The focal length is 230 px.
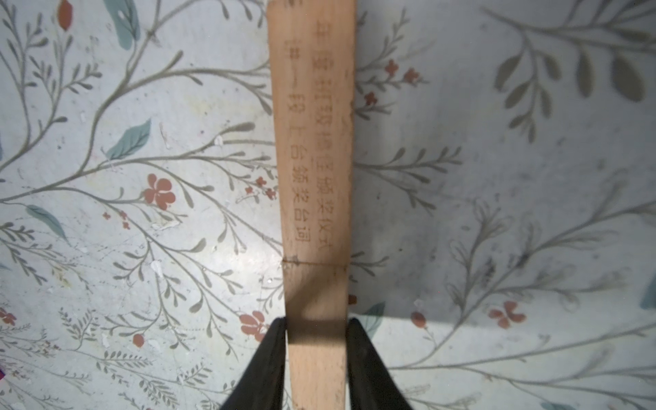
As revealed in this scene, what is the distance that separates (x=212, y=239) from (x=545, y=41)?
13.3 cm

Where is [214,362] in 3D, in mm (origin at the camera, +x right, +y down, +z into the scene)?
(-59, 86, 131)

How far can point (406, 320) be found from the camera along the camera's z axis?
10.0 centimetres

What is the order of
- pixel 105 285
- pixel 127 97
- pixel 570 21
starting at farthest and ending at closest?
1. pixel 105 285
2. pixel 127 97
3. pixel 570 21

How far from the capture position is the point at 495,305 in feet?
0.297

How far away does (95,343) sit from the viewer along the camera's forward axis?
14.6cm

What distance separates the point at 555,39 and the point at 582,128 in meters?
0.026

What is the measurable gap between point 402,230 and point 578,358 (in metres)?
0.086

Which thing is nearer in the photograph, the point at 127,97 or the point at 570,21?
the point at 570,21

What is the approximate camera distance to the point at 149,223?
0.359ft

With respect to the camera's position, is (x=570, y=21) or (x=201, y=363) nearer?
(x=570, y=21)

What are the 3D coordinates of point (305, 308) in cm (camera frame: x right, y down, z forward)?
(-0.4, 3.8, 8.8)

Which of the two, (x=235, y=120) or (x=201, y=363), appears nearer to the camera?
(x=235, y=120)

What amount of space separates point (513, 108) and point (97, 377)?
10.51 inches

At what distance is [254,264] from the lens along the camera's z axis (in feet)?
0.347

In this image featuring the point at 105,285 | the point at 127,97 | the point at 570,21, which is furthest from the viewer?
the point at 105,285

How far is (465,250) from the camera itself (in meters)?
0.086

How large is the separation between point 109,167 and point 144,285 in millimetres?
59

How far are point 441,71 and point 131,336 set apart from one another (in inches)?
7.82

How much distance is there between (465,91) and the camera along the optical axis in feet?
0.234

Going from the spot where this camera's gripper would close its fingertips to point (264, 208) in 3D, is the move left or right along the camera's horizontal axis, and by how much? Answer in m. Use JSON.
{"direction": "left", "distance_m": 0.023}

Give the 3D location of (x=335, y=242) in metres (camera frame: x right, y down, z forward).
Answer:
(0.006, 0.013, 0.078)

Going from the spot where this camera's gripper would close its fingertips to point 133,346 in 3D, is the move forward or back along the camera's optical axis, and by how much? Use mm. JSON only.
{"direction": "forward", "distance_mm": 45}

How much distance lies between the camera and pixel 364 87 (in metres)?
0.076

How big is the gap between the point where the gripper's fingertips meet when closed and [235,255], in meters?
0.048

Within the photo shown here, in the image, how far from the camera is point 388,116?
3.05 inches

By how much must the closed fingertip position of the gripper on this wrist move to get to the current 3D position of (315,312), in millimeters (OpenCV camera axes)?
(-1, -11, -7)
